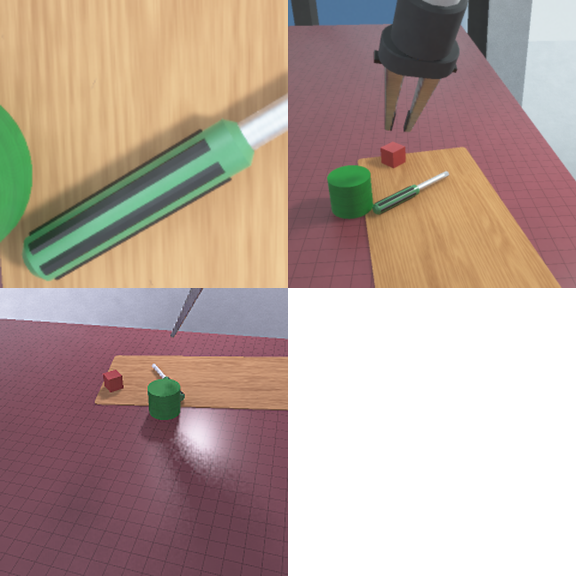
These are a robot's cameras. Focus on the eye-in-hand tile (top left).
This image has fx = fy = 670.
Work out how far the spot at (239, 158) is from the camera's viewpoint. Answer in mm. 199 mm
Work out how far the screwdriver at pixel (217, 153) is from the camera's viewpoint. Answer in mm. 199 mm
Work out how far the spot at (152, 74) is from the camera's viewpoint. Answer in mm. 214 mm
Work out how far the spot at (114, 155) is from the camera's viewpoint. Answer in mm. 219 mm
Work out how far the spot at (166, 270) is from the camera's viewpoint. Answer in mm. 223 mm
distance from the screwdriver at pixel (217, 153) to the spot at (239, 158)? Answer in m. 0.007 m
